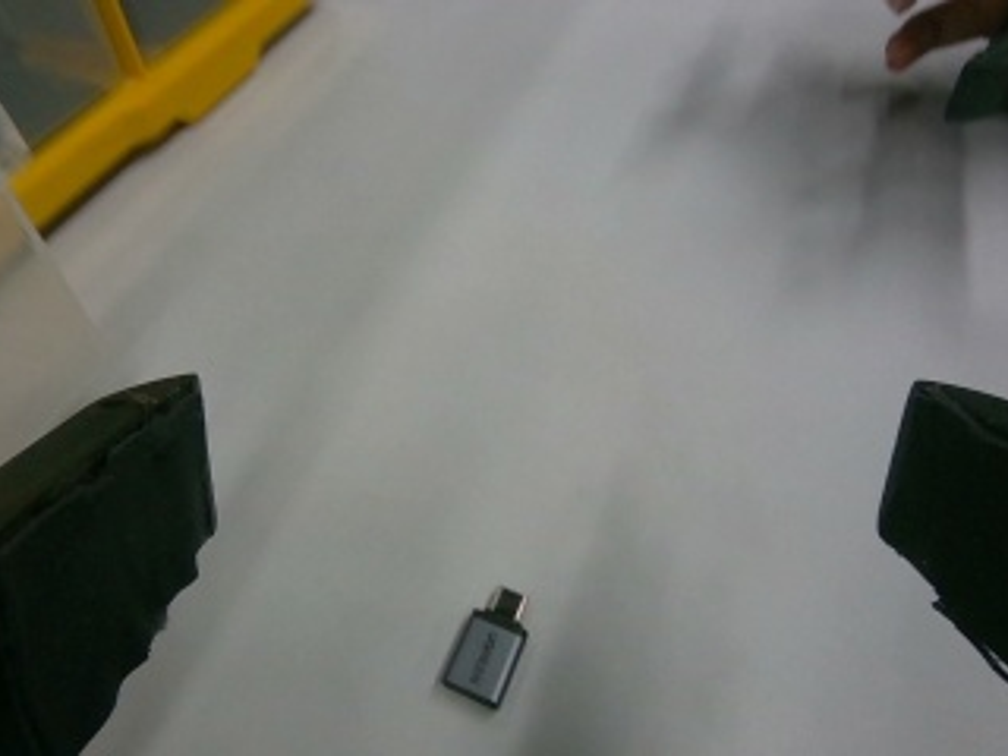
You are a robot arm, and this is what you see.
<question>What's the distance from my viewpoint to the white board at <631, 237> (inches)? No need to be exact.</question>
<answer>10 in</answer>
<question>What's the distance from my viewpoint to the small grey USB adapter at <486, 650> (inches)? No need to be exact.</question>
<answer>6 in</answer>
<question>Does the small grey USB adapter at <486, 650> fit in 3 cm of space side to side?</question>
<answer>Yep</answer>
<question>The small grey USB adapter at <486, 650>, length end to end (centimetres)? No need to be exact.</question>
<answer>3 cm</answer>
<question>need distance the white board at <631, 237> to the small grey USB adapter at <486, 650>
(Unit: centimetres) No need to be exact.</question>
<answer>16 cm</answer>
